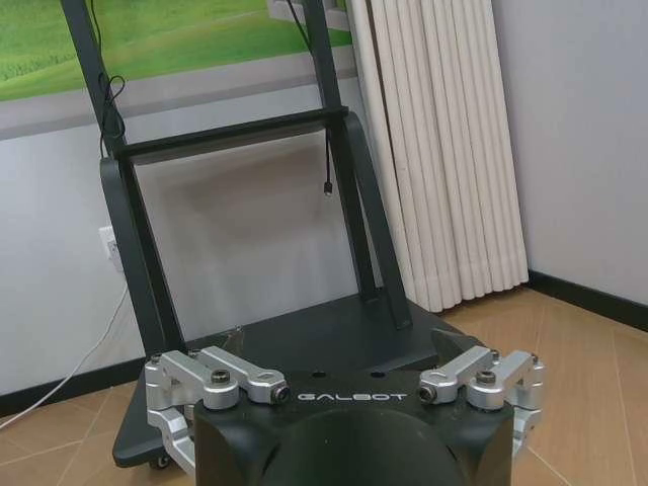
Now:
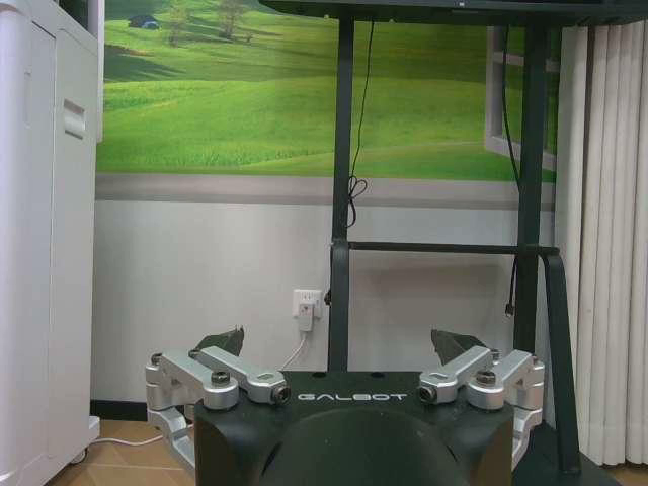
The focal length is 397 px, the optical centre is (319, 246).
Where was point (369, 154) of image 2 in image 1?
[136, 48]
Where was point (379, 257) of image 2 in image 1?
[186, 168]
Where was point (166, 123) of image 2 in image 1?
out of view
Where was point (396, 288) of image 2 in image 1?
[215, 197]
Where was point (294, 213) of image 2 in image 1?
[67, 139]
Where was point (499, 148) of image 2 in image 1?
[286, 14]
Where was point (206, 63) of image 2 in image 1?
out of view
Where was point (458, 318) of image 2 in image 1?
[289, 212]
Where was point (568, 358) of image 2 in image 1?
[383, 219]
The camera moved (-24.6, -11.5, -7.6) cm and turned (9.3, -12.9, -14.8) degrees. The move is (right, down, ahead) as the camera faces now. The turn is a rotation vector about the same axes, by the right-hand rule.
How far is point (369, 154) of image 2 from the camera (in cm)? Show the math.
Same point in image 1: (136, 48)
Lens distortion: small
With the camera's turn undone = (136, 48) rotated by (-9.3, 12.9, 14.8) degrees = (284, 108)
Disparity in x = 284 - 369 = -85 px
Pixels from centre = 284 - 319 = -35 px
Depth = (focal length * move right - pixels from centre * move ahead) / disparity = (397 * (-24.6) - (-35) * (-7.6)) / (-85) = (-9766.2 - 266) / (-85) = -10032.2 / (-85) = 118.0 cm
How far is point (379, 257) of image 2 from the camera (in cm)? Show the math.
Same point in image 1: (186, 168)
Lens distortion: small
With the camera's turn undone = (186, 168) rotated by (-9.3, 12.9, 14.8) degrees = (295, 217)
Disparity in x = 295 - 379 = -84 px
Pixels from centre = 295 - 319 = -24 px
Depth = (focal length * move right - pixels from centre * move ahead) / disparity = (397 * (-24.6) - (-24) * (-7.6)) / (-84) = (-9766.2 - 182.4) / (-84) = -9948.6 / (-84) = 118.4 cm
